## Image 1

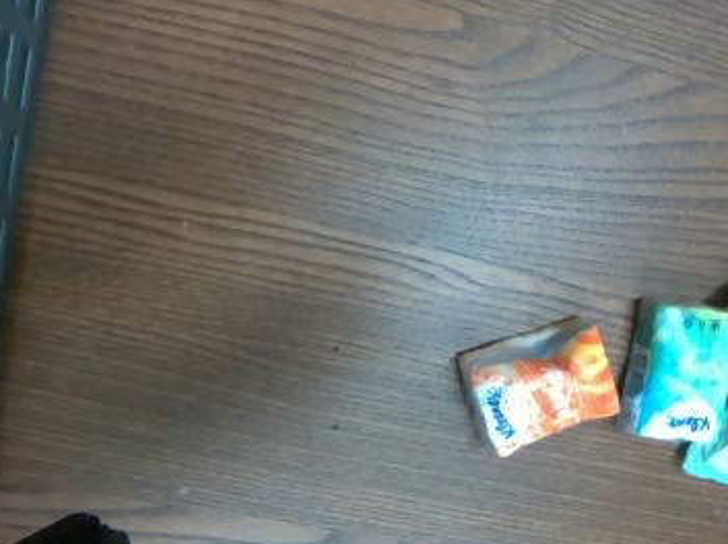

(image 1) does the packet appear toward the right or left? right
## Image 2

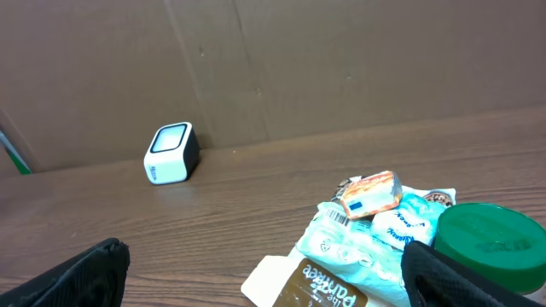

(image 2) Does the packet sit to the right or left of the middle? right
